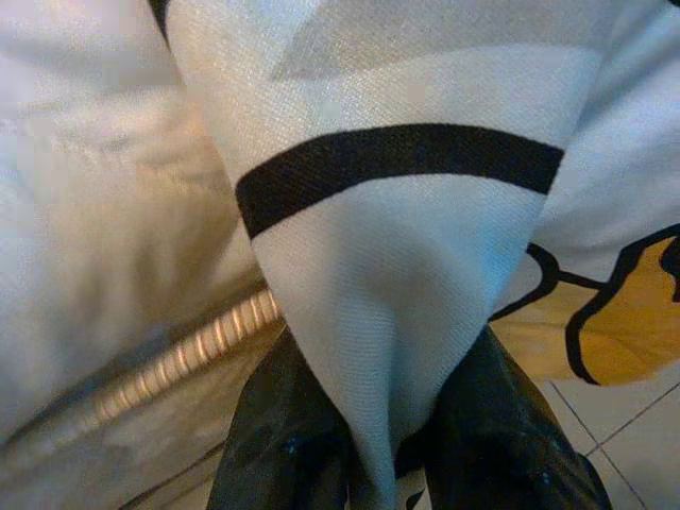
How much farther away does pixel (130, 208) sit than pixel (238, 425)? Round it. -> 0.03 m.
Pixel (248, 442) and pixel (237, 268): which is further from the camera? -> Pixel (237, 268).
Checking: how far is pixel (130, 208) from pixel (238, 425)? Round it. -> 0.05 m.
